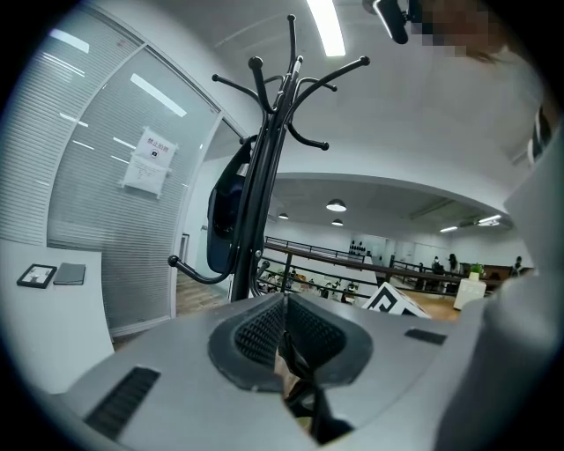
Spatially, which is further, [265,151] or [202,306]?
[202,306]

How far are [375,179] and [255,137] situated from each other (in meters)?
1.878

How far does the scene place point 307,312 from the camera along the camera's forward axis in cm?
7.8

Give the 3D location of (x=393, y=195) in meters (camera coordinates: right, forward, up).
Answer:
(2.749, 2.724, 0.754)

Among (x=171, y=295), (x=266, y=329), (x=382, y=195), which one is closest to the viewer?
(x=266, y=329)

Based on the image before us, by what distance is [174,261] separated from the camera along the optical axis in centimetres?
19.1

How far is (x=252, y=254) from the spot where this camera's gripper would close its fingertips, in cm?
11.2

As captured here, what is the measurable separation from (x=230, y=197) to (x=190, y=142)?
1.321 m

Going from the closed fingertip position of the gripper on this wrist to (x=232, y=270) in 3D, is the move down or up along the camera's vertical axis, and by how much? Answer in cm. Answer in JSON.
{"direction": "down", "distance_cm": 2.4}

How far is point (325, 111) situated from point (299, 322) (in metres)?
2.784

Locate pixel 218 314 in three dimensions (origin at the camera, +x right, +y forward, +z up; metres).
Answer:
(-0.036, 0.063, -0.050)

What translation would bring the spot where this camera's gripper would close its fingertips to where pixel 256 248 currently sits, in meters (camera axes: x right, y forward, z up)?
(-0.050, 0.098, 0.017)

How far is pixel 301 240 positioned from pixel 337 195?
6.778ft

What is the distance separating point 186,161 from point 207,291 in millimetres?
1814

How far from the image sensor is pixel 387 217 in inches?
128.46

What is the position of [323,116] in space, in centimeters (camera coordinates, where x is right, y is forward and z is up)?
(68.6, 182.9, 186.4)

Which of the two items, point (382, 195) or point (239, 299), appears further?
point (382, 195)

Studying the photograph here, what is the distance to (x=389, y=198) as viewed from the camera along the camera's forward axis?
2.824 m

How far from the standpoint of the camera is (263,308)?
0.249 ft

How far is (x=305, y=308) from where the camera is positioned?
81 mm

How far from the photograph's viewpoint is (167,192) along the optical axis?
91.6cm

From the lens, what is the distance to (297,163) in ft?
6.431

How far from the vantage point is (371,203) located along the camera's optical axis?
3117 millimetres

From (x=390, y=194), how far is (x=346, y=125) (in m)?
2.111

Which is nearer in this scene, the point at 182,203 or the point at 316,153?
the point at 182,203

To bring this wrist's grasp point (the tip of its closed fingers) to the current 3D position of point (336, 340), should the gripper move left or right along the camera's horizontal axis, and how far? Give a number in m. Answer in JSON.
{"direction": "right", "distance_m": 0.019}

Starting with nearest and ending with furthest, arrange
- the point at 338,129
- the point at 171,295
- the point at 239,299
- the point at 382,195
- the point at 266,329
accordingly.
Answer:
1. the point at 266,329
2. the point at 239,299
3. the point at 171,295
4. the point at 338,129
5. the point at 382,195
